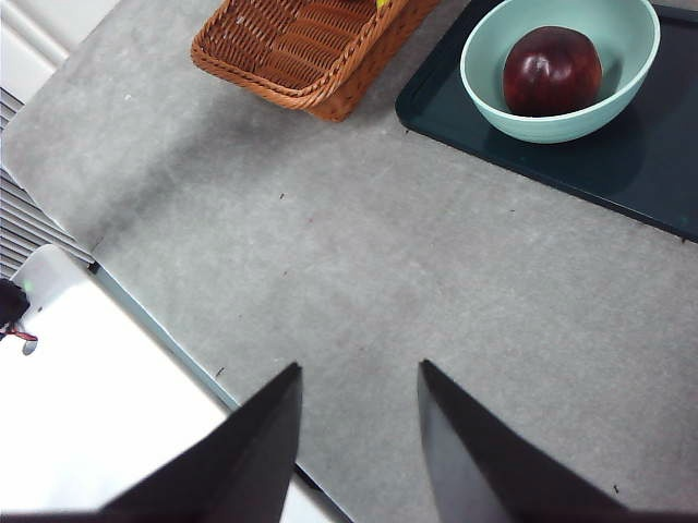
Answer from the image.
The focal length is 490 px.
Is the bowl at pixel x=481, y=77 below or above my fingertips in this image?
above
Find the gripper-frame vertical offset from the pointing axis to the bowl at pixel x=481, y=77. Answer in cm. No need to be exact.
7 cm up
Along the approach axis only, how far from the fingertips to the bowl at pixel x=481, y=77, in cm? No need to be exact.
27 cm
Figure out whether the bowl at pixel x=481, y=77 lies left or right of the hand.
right
